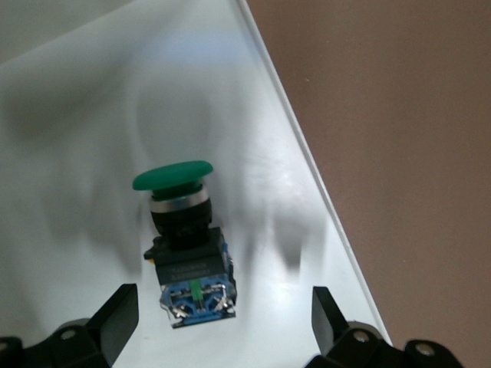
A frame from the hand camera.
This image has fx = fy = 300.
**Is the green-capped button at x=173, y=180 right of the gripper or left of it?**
Left.

